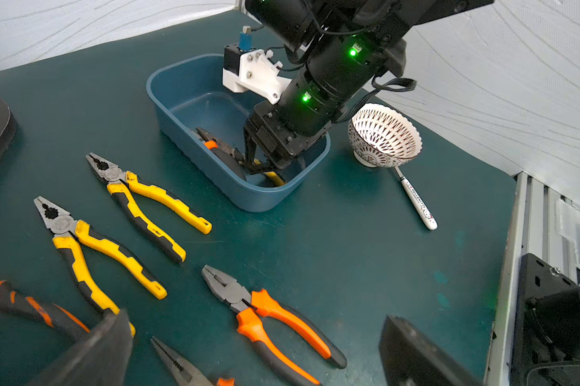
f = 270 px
[request] Where does the blue storage box at (190, 96) sit laterally compared with the fingertips?
[reply] 4.2 inches left
[request] The orange-handled pliers at (248, 305) sideways from the fingers: how far?
[reply] 0.3 inches left
[request] Let me know the depth of the orange-handled pliers at (248, 305).
[reply] roughly 10.4 inches
[request] How far forward is the blue storage box at (190, 96), measured from the fingertips along where the gripper points?
[reply] roughly 15.0 inches
[request] As viewed from the wrist camera, by how much is the blue storage box at (190, 96) above or below the gripper's line?
[reply] 0.3 inches up
